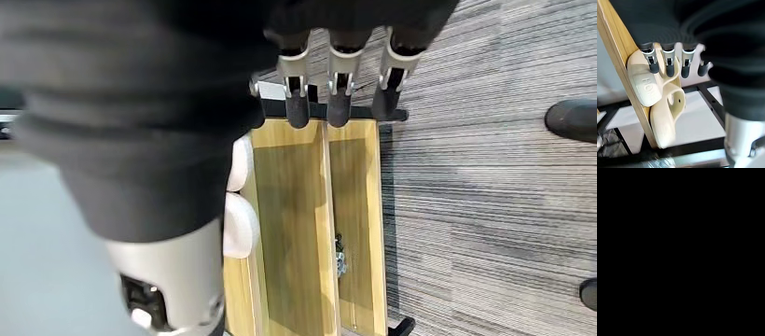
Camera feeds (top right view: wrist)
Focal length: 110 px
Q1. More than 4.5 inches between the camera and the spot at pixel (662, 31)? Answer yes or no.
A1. No

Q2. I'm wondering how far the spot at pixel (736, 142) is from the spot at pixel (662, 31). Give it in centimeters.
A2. Around 9.8 centimeters

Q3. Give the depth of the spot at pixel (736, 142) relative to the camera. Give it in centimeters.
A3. Around 8.3 centimeters

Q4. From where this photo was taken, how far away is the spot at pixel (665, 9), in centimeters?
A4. Around 5.5 centimeters

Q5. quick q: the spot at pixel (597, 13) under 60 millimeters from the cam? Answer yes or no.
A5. No

